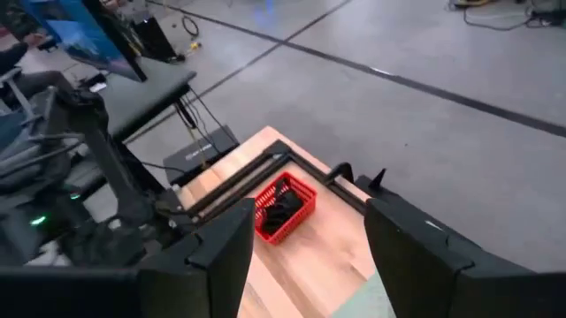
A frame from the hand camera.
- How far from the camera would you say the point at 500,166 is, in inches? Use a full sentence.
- The point at 500,166 has a depth from the camera of 60.6 in.
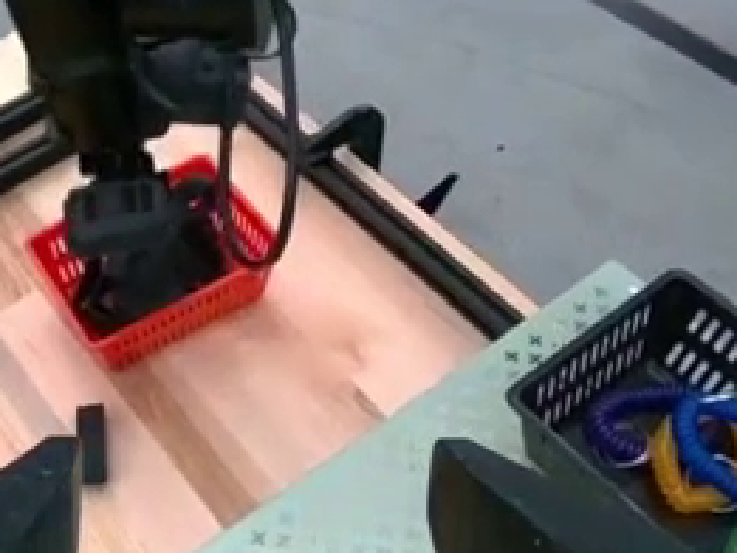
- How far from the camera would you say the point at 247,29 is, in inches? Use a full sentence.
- The point at 247,29 has a depth from the camera of 16.8 in.
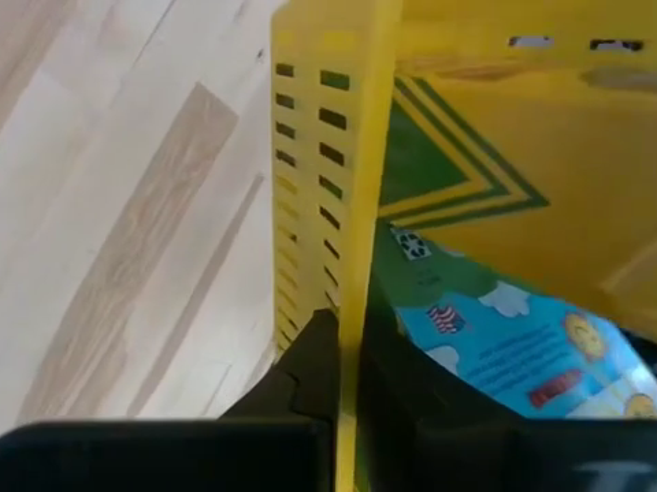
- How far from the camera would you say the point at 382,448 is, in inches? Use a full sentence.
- The point at 382,448 has a depth from the camera of 2.9 in.
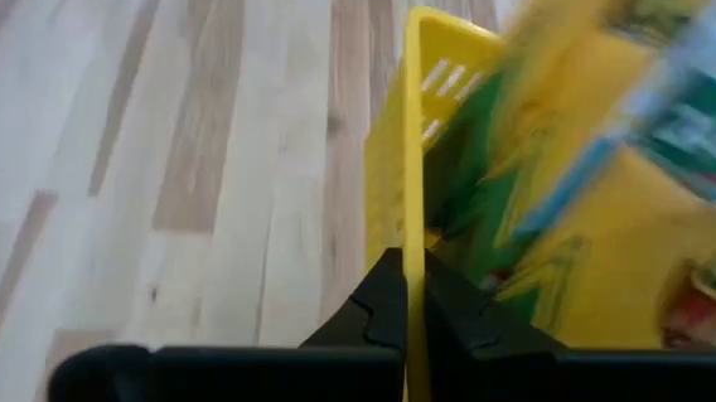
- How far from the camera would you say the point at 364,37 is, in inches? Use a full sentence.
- The point at 364,37 has a depth from the camera of 17.9 in.
